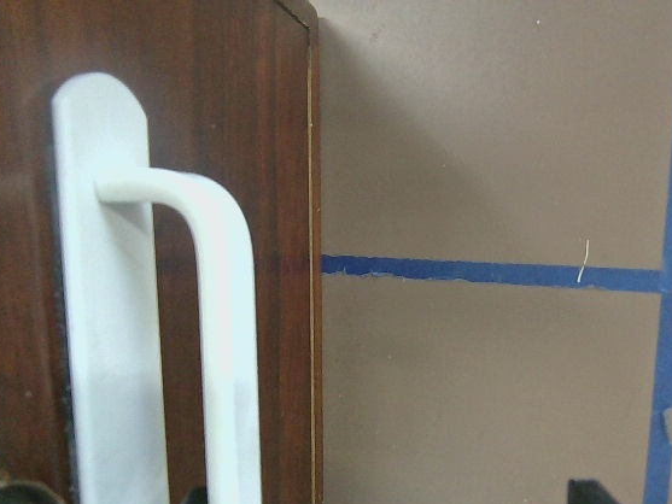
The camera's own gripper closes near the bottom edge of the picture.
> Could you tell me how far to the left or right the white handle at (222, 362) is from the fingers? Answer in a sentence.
That's 40 mm left.
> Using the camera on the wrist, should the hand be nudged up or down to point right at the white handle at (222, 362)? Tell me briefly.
Up, in the camera frame.
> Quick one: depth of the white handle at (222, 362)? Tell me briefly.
Roughly 122 mm from the viewpoint.
